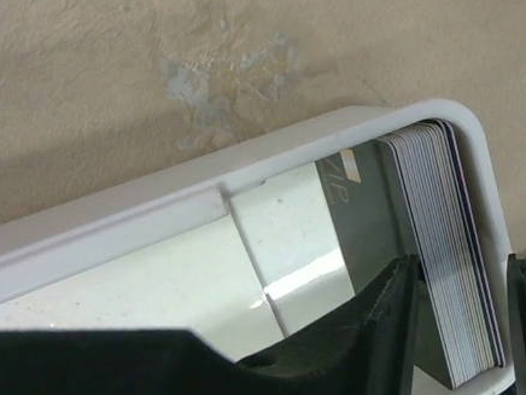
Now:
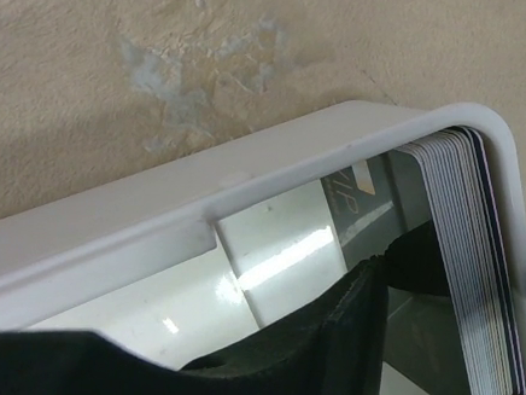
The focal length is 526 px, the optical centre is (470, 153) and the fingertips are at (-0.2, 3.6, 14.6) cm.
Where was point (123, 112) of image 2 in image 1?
[161, 117]
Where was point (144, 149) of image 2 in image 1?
[177, 147]
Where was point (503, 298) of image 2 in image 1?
[476, 266]
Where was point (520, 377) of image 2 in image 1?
[499, 348]
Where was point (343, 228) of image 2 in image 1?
[338, 216]
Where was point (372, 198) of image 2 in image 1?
[359, 186]
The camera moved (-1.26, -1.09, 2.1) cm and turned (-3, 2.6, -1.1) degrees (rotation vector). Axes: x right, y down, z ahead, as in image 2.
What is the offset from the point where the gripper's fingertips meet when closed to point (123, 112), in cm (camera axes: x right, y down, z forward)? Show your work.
Same point in image 1: (161, 117)
Lens distortion: small
Without the rotation = (161, 117) rotated by (3, -2.6, 1.1) degrees = (127, 81)
Parallax in y = 81 - 112 = -31 px
Pixels from centre = 81 - 153 = -72 px
Depth = (focal length * move down - pixels from centre * move ahead) / parallax = (526 * (-1.09) - (-72) * 2.1) / (-31) = (-573.34 - (-151.2)) / (-31) = -422.14 / (-31) = 13.6 cm
Right of the camera = (x - centre x) * depth / focal length = (123 - 470) * 13.6 / 526 = -9.0 cm
Down from the camera = (y - centre y) * depth / focal length = (112 - 153) * 13.6 / 526 = -1.1 cm
Offset = (right, down, depth) - fingertips = (-9.0, -1.1, 13.6) - (-0.2, 3.6, 14.6) = (-8.8, -4.7, -1.0) cm
Between the fingers? no
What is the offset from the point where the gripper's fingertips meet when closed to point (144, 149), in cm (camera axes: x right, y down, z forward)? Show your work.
Same point in image 1: (177, 147)
Lens distortion: small
Without the rotation = (177, 147) rotated by (3, -2.6, 1.1) degrees = (145, 113)
Parallax in y = 113 - 149 = -36 px
Pixels from centre = 113 - 153 = -40 px
Depth = (focal length * move down - pixels from centre * move ahead) / parallax = (526 * (-1.09) - (-40) * 2.1) / (-36) = (-573.34 - (-84)) / (-36) = -489.34 / (-36) = 13.6 cm
Right of the camera ~ -8.6 cm
Down from the camera ~ -0.1 cm
Offset = (right, down, depth) - fingertips = (-8.6, -0.1, 13.6) - (-0.2, 3.6, 14.6) = (-8.4, -3.7, -1.0) cm
Between the fingers? no
